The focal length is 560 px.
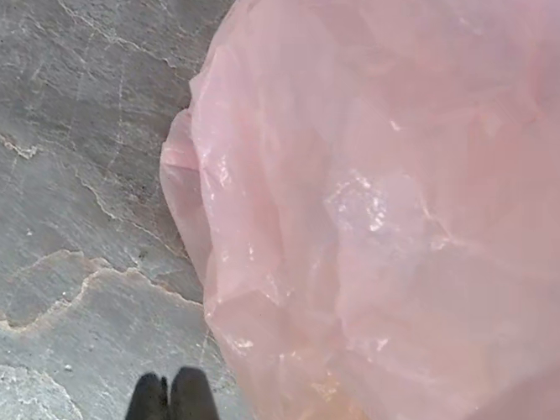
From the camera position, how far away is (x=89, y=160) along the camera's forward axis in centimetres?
21.7

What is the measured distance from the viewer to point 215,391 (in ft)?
0.77

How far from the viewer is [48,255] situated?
21.2cm

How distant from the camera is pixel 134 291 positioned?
0.733ft

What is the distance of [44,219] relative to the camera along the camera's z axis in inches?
8.30

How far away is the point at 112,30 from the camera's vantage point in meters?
0.22

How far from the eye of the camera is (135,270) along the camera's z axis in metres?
0.22
